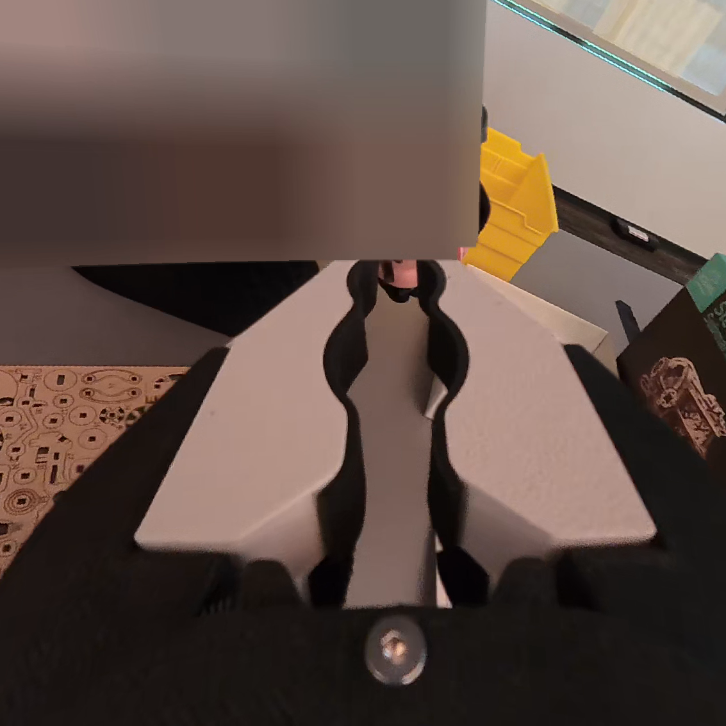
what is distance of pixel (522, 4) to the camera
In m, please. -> ~2.28 m
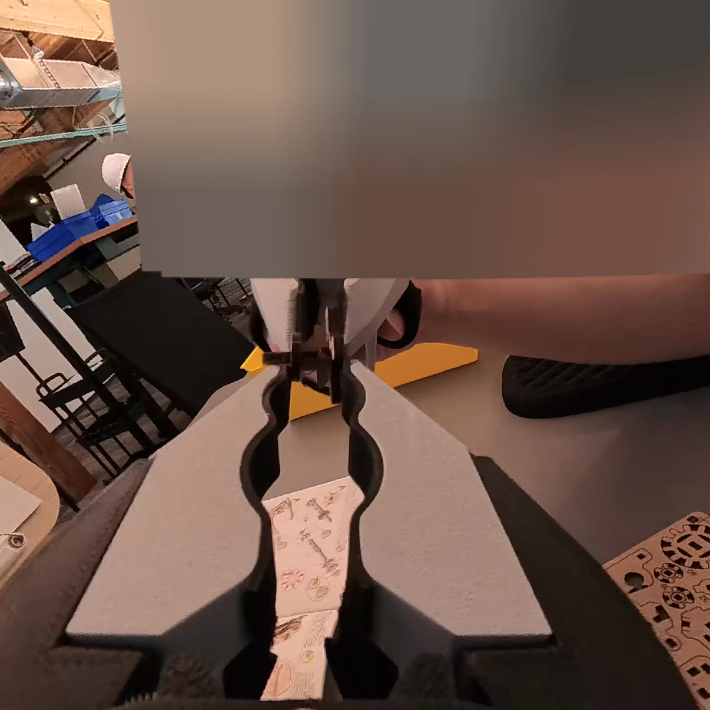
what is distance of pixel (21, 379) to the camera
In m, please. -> ~4.20 m
